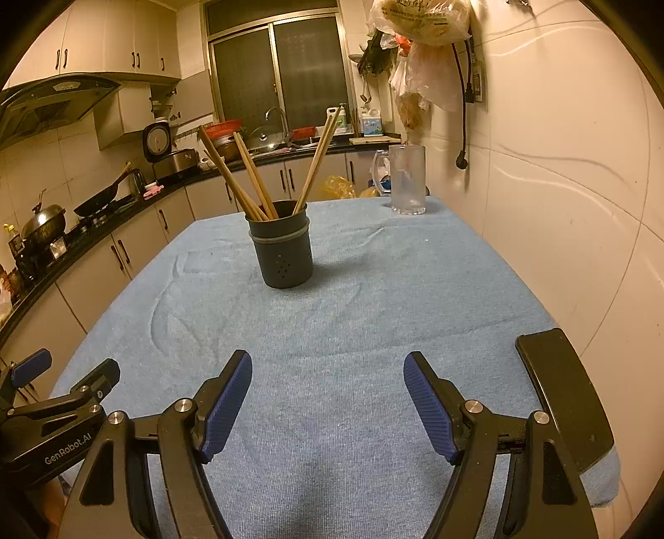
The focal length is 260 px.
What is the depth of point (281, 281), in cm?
33.8
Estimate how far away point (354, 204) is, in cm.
60.7
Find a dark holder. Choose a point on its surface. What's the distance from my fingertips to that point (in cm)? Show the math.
Where the fingertips would meet: pixel (328, 356), depth ≈ 12.9 cm
Dark holder: pixel (282, 244), depth ≈ 30.6 cm
Forward = object depth − fingertip depth = 30.6 − 12.9 = 17.7 cm
Right of the fingertips ≈ -5.5 cm
Down from the fingertips ≈ -8.8 cm
Straight-line distance = √(forward² + right² + down²) = √(17.7² + (-5.5)² + (-8.8)²) = 20.5 cm
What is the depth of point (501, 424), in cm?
6.1
